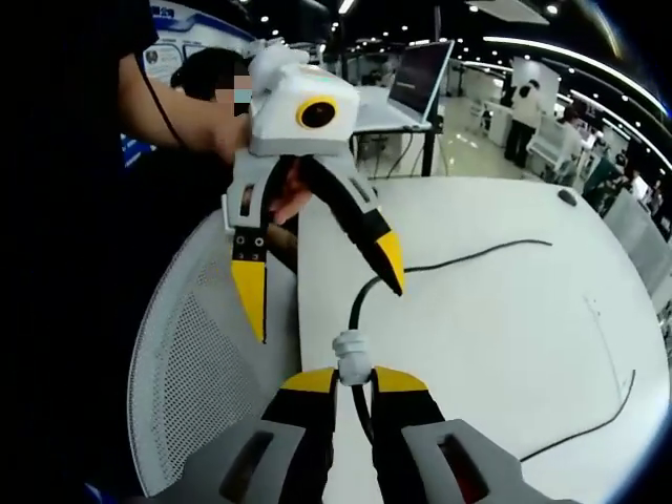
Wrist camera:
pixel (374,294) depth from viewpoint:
0.324 m.
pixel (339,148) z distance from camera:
0.161 m.
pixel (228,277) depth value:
0.237 m.
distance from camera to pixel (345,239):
0.402 m.
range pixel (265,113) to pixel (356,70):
5.152 m.
